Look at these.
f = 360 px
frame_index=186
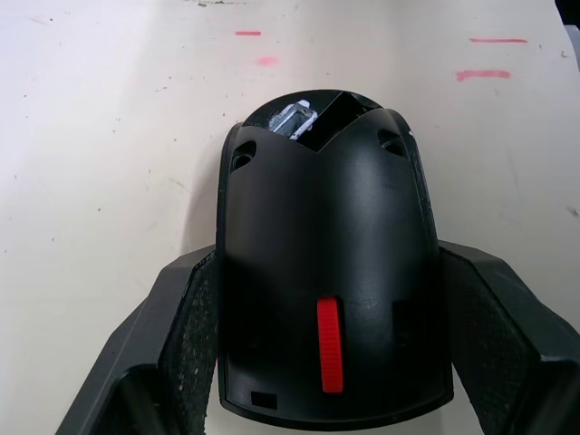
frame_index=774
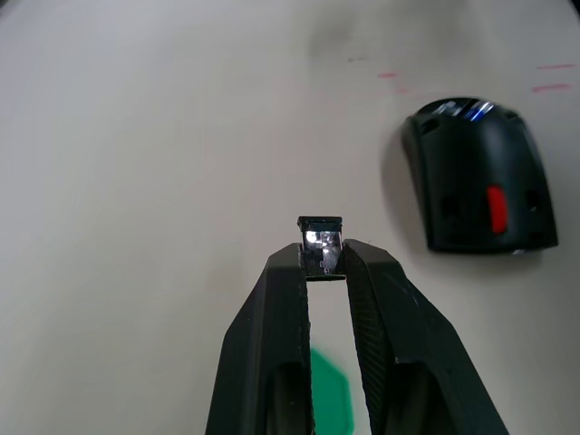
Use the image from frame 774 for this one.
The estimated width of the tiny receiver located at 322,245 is 1 cm.
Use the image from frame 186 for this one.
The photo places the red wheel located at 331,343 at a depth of 7 cm.
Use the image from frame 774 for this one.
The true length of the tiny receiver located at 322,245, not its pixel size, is 2 cm.
